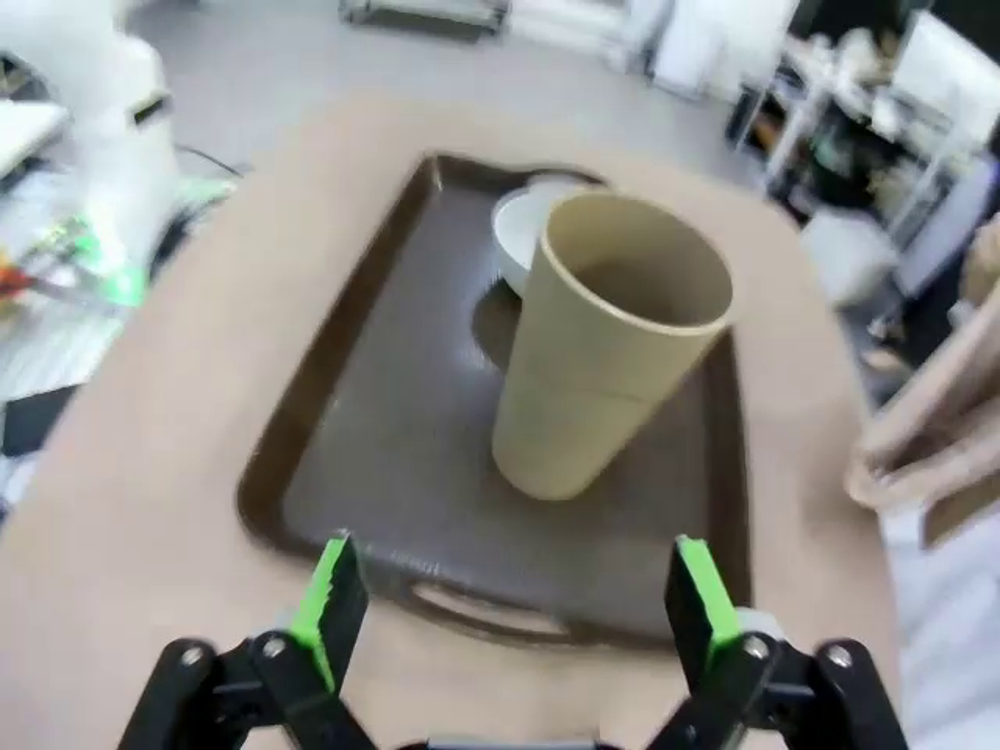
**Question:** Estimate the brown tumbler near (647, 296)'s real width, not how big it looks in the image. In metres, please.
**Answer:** 0.072 metres

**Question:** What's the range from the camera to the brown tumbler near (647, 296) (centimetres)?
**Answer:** 26.8 centimetres

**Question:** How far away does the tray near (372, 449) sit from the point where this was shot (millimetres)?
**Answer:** 319 millimetres

